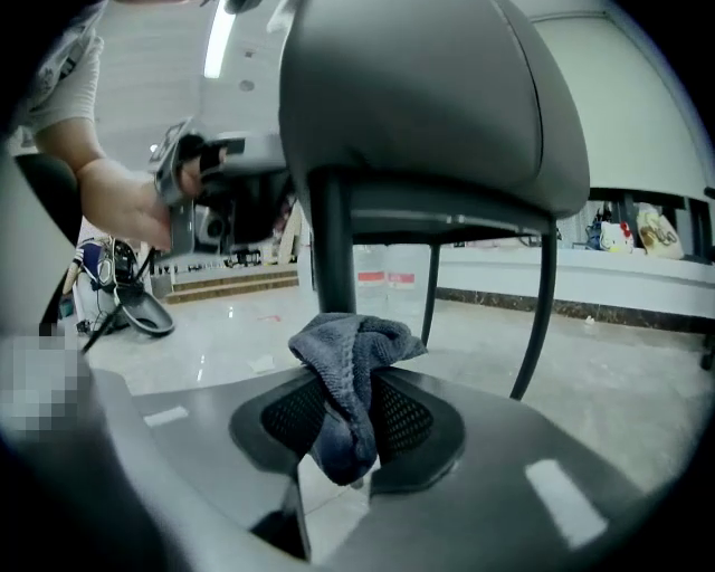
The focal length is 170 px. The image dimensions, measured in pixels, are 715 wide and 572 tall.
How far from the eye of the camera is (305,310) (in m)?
1.169

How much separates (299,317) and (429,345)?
0.752 metres

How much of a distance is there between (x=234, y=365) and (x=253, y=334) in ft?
0.952

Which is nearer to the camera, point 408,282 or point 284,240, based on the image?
point 408,282

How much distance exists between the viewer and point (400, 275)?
3.098 feet

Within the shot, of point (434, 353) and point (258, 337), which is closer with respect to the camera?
point (434, 353)

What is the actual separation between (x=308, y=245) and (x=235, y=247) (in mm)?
1652

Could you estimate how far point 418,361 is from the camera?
50.7 centimetres

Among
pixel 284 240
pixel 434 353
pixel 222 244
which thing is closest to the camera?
pixel 222 244

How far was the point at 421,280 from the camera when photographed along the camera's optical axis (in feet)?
3.015

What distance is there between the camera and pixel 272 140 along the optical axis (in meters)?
0.098

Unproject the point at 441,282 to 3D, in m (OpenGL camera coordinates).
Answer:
(0.655, 0.007, -1.213)

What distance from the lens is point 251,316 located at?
104.7 centimetres

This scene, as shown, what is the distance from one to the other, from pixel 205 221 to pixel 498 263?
50.66 inches

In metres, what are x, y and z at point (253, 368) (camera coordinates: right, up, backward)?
(-0.358, -0.296, -0.498)

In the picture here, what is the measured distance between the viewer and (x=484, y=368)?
0.409 metres

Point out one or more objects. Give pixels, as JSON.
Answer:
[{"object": "seat", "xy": [447, 113]}, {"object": "bunched grey cloth", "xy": [355, 359]}]

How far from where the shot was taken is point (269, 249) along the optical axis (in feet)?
12.324
